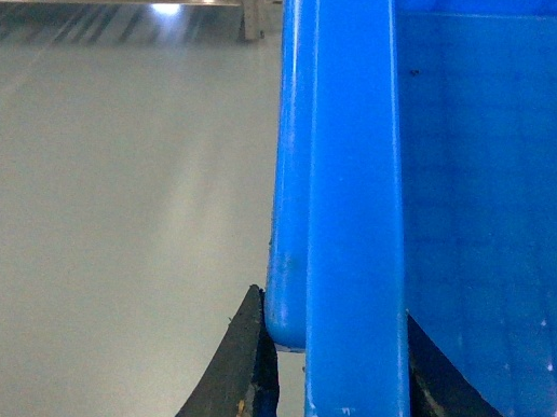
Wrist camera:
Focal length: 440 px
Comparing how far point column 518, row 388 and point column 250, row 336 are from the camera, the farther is point column 518, row 388.
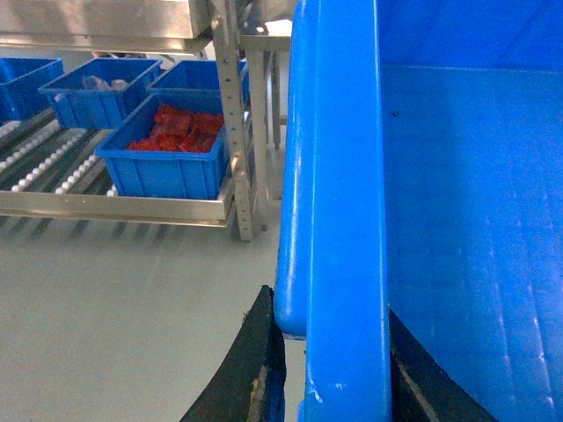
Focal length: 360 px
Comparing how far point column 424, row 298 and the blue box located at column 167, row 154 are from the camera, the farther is the blue box located at column 167, row 154.
